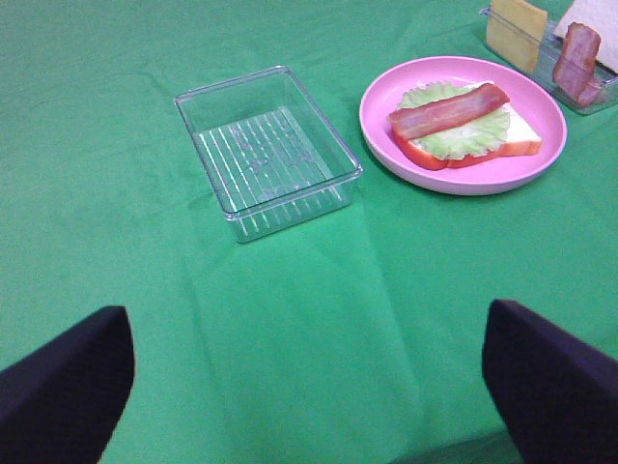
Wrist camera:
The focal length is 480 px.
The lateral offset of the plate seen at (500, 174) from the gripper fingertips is twenty centimetres right.
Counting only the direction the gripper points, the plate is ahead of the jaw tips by thirty-six centimetres.
